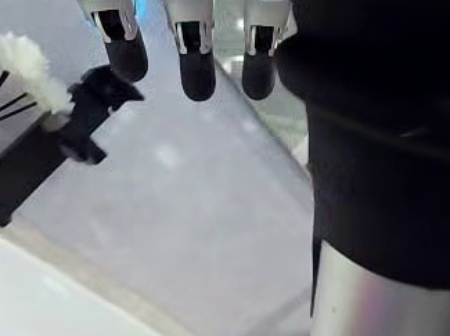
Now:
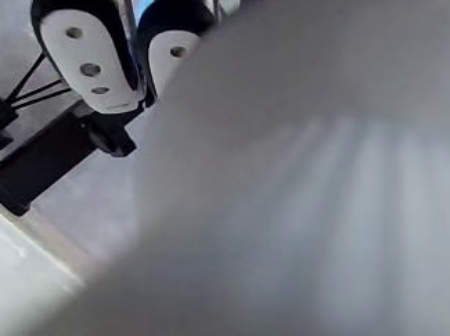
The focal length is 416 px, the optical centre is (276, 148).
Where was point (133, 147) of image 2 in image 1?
[103, 155]
